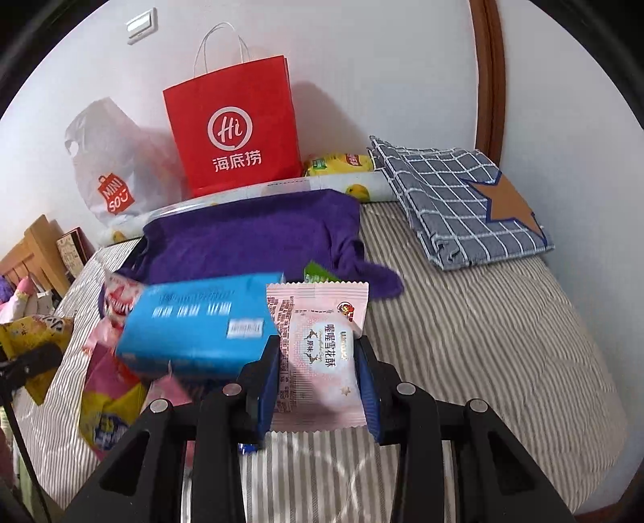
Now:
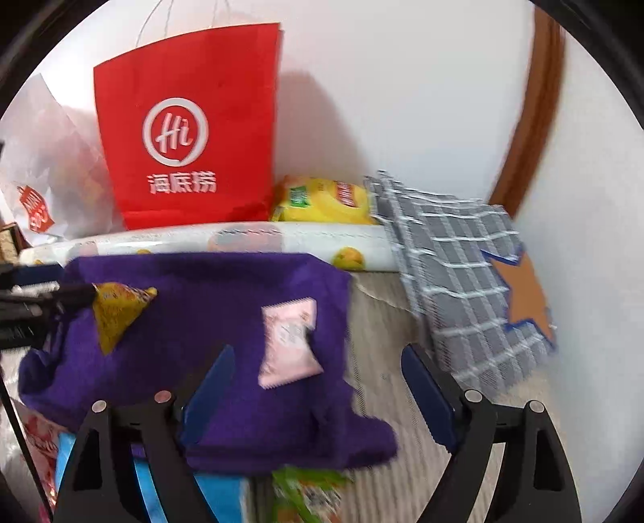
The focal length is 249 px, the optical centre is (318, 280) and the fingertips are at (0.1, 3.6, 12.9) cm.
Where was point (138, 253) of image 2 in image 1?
[209, 206]
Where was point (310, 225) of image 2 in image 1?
[327, 175]
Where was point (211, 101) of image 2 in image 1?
[251, 106]
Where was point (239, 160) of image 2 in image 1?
[275, 140]
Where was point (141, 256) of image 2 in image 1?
[211, 208]
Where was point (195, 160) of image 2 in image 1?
[246, 144]
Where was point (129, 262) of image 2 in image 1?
[202, 214]
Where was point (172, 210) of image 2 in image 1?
[231, 180]
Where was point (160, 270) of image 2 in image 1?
[225, 215]
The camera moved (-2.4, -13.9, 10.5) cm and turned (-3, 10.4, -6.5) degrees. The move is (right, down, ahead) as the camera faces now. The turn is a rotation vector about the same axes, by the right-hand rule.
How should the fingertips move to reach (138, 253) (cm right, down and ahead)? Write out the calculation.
In image 1: (209, 206)
Lens distortion: too large to triangulate
Depth by eye ≈ 23.4 cm
Right of the camera ≈ -21.1 cm
Down from the camera ≈ -3.1 cm
Offset = (right, down, depth) - fingertips = (-21.1, -3.1, 23.4) - (0.1, 3.6, 12.9) = (-21.2, -6.7, 10.5) cm
Between the fingers? no
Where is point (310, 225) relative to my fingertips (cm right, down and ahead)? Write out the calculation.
In image 1: (327, 175)
Lens distortion: too large to triangulate
Depth by eye ≈ 28.5 cm
Right of the camera = (x - centre x) × depth / focal length = (310 - 318) × 28.5 / 249 = -0.9 cm
Down from the camera = (y - centre y) × depth / focal length = (225 - 280) × 28.5 / 249 = -6.3 cm
Offset = (right, down, depth) - fingertips = (-0.9, -6.3, 28.5) - (0.1, 3.6, 12.9) = (-1.0, -9.9, 15.6) cm
Between the fingers? no
